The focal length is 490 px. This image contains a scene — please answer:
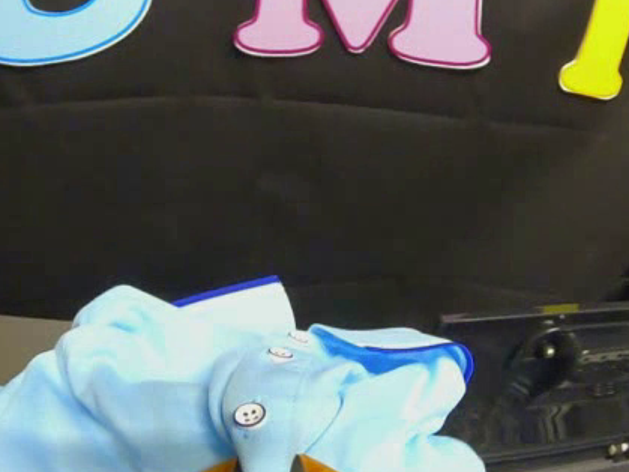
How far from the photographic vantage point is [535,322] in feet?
1.122

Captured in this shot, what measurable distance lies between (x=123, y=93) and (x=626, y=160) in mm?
878

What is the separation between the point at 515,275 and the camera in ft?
2.995

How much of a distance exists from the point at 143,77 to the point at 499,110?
53.2cm

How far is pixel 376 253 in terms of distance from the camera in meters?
0.839

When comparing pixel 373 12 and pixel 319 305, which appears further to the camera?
pixel 319 305

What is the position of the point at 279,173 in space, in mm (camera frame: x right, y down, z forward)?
(-51, -107, 731)

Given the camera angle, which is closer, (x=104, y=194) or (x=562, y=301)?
(x=104, y=194)

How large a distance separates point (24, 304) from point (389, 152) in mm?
691

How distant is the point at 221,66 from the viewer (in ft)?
2.057

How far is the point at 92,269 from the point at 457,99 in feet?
2.162

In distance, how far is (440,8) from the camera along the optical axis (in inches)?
24.19

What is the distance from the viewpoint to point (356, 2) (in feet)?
1.968

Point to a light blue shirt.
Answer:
(81,433)

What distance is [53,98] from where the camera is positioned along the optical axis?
58.9cm

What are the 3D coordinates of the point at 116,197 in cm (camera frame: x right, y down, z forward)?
(-29.7, -6.9, 69.8)

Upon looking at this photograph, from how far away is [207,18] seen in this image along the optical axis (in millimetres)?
585

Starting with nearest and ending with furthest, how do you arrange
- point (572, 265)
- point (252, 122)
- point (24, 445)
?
1. point (24, 445)
2. point (252, 122)
3. point (572, 265)
